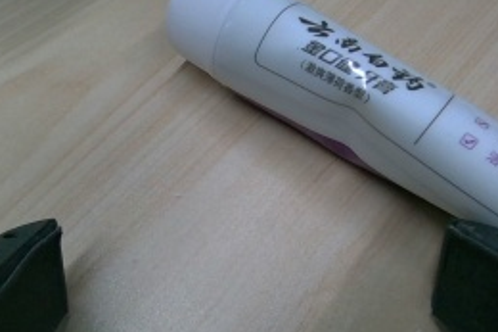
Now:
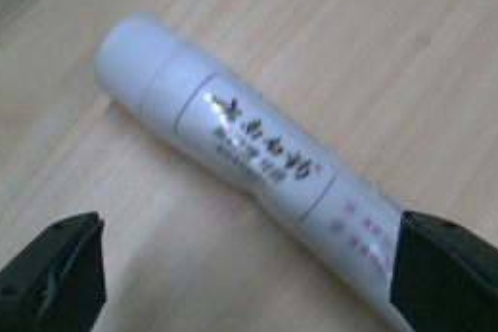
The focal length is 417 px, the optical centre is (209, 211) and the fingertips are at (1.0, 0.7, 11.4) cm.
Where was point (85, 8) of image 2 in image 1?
out of view
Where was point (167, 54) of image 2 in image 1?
out of view
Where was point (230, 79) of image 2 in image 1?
[317, 11]
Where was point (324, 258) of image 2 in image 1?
[452, 191]
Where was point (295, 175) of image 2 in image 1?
[406, 85]
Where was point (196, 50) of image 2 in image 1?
out of view
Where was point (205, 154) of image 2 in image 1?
[293, 82]
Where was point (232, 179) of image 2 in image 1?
[320, 125]
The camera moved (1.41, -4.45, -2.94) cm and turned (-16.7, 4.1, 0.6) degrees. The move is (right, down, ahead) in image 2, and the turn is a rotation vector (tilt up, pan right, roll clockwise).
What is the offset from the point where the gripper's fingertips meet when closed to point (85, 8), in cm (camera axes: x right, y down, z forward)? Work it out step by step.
Same point in image 1: out of view, so can't triangulate
Depth by eye ≈ 15.1 cm
Right of the camera = (x − centre x) × depth ÷ focal length = (85 − 209) × 15.1 ÷ 417 = -4.5 cm
Down from the camera = (y − centre y) × depth ÷ focal length = (8 − 211) × 15.1 ÷ 417 = -7.4 cm
Offset = (right, down, depth) − fingertips = (-4.5, -7.4, 15.1) − (1.0, 0.7, 11.4) = (-5.5, -8.1, 3.7) cm
Would closing now pinch that exact spot? no
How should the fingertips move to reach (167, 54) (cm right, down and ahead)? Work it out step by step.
Same point in image 1: out of view, so can't triangulate
Depth by eye ≈ 11.9 cm
Right of the camera = (x − centre x) × depth ÷ focal length = (167 − 209) × 11.9 ÷ 417 = -1.2 cm
Down from the camera = (y − centre y) × depth ÷ focal length = (54 − 211) × 11.9 ÷ 417 = -4.5 cm
Offset = (right, down, depth) − fingertips = (-1.2, -4.5, 11.9) − (1.0, 0.7, 11.4) = (-2.2, -5.2, 0.5) cm
Would closing now pinch that exact spot? no
